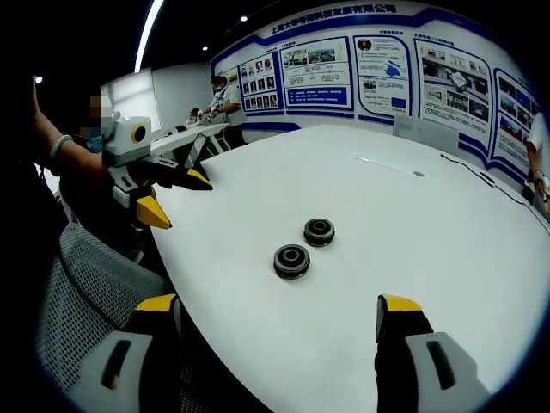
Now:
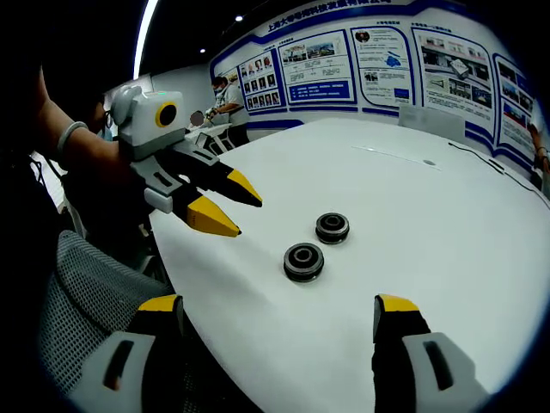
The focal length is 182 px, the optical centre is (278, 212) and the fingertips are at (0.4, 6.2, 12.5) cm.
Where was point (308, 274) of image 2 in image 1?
[294, 272]
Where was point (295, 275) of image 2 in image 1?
[283, 273]
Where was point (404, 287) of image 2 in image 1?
[396, 288]
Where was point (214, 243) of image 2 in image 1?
[206, 240]
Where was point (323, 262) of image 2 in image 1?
[309, 262]
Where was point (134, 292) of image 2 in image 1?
[136, 284]
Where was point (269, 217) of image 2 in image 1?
[259, 219]
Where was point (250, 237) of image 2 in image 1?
[240, 236]
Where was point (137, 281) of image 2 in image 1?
[137, 274]
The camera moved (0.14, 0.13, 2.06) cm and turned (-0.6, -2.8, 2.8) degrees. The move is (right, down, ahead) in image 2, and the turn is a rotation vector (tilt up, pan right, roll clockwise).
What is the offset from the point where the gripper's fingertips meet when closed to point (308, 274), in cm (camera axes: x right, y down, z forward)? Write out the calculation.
Match in image 1: (294, 272)
Lens distortion: small
Without the rotation = (294, 272) rotated by (0.6, 2.8, -2.8) degrees = (306, 269)
Shift in y = 269 - 274 = -5 px, too small to triangulate
Depth ≈ 17.2 cm
Right of the camera ≈ 3.0 cm
Down from the camera ≈ 6.1 cm
From the fingertips = (right, down, depth) - fingertips = (3.0, 6.1, 17.2) - (0.4, 6.2, 12.5) = (2.6, -0.1, 4.7) cm
If I closed now, would that point be between the fingertips? no
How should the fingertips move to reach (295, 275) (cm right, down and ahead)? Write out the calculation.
Match in image 1: (283, 273)
Lens distortion: small
Without the rotation = (283, 273) rotated by (0.6, 2.8, -2.8) degrees = (295, 271)
Shift in y = 271 - 275 = -4 px, too small to triangulate
Depth ≈ 17.9 cm
Right of the camera ≈ 1.7 cm
Down from the camera ≈ 6.5 cm
From the fingertips = (right, down, depth) - fingertips = (1.7, 6.5, 17.9) - (0.4, 6.2, 12.5) = (1.3, 0.3, 5.4) cm
If I closed now, would that point be between the fingertips? no
